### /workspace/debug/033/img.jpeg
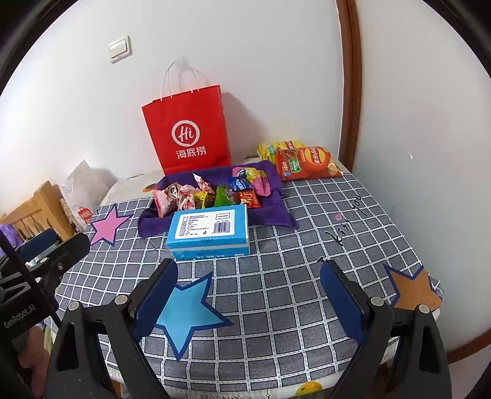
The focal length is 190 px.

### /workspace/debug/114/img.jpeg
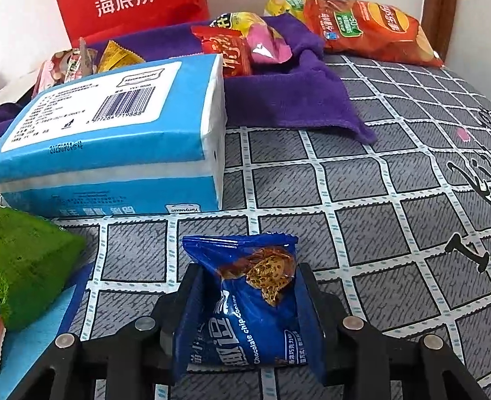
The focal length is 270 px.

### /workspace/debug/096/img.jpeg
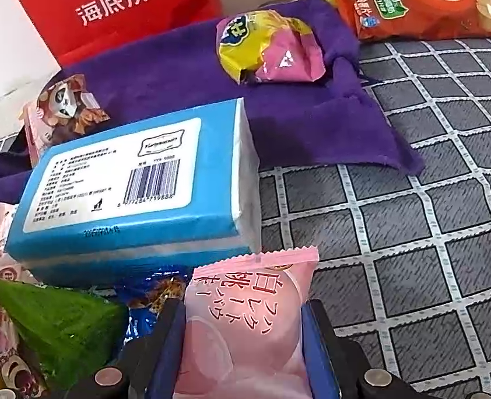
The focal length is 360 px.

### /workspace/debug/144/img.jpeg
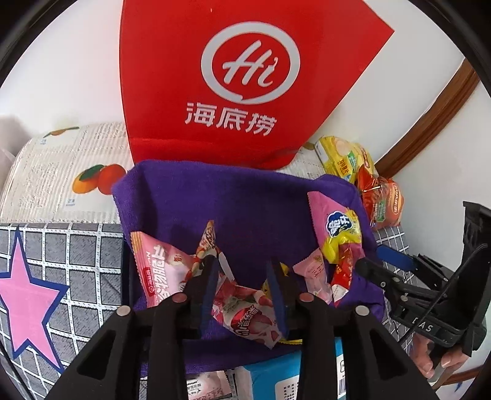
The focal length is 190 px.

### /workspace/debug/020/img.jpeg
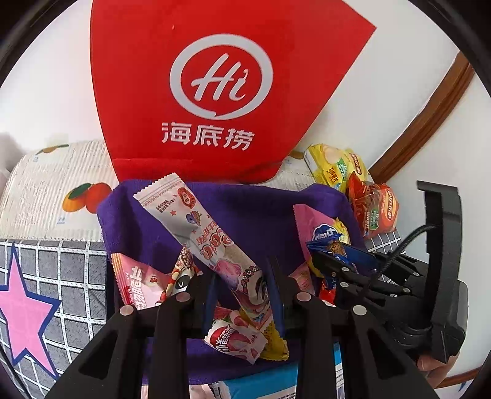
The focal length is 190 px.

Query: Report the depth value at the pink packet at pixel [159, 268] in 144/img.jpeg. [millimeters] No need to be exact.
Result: 126
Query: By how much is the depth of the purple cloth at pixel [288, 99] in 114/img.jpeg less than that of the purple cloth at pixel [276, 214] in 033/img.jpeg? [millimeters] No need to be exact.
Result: 215
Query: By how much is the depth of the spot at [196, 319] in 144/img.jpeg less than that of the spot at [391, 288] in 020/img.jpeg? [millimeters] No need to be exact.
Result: 39
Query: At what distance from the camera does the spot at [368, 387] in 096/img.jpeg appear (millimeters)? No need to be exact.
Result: 71
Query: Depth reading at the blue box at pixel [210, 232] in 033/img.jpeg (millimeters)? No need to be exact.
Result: 333
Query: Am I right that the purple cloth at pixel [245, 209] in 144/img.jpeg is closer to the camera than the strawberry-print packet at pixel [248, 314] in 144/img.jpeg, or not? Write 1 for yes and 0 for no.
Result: 0
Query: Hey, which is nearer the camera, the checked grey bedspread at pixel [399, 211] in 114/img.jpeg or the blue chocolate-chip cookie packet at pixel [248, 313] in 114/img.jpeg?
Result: blue chocolate-chip cookie packet
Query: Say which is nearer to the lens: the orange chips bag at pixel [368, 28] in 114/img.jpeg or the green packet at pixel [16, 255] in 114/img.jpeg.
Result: green packet
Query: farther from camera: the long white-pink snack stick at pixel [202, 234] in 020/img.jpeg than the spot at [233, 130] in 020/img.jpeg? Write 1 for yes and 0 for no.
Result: 0
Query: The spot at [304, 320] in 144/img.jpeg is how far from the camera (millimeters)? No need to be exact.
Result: 67
